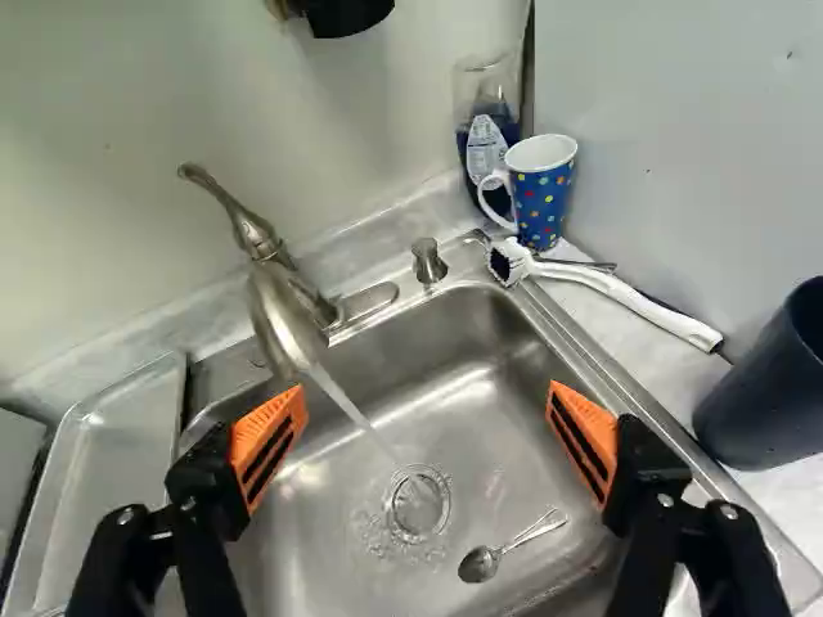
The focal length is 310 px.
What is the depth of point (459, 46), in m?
0.409
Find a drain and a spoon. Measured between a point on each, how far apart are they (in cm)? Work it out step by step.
Drain: pixel (418, 517), depth ≈ 49.8 cm
Spoon: pixel (479, 566), depth ≈ 43.4 cm
Offset in the image plane ≈ 9.2 cm
Depth offset = 49.8 - 43.4 = 6.4 cm
Straight-line distance = sqrt(offset in the image plane^2 + depth offset^2) = sqrt(9.2^2 + 6.4^2) = 11.2 cm
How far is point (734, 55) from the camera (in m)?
0.210
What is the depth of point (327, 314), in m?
0.477
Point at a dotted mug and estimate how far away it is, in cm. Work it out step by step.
Position in the image: (535, 176)
Edge pixels: (481, 180), (567, 196)
Apparent size = sqrt((567 - 481)^2 + (196 - 180)^2) = 87 px
Real size ≈ 11.6 cm
Distance = focal length * real size / apparent size = 310 * 11.6 / 87 = 41.3 cm
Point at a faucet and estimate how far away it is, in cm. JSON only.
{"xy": [296, 318], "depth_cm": 24.4}
